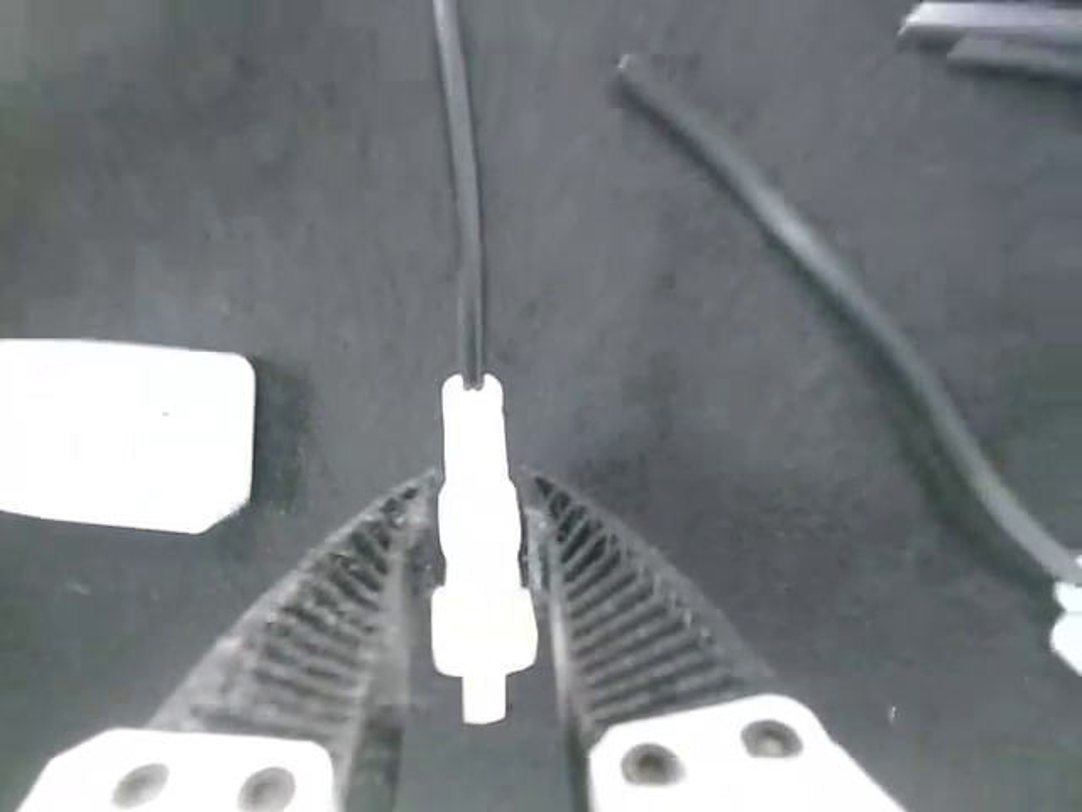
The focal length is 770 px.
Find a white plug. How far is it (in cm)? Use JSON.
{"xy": [475, 432], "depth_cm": 12.3}
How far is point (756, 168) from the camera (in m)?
0.15
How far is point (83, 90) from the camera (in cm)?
14.7
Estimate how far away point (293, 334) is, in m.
0.15
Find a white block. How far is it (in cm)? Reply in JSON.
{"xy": [119, 433], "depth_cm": 14.1}
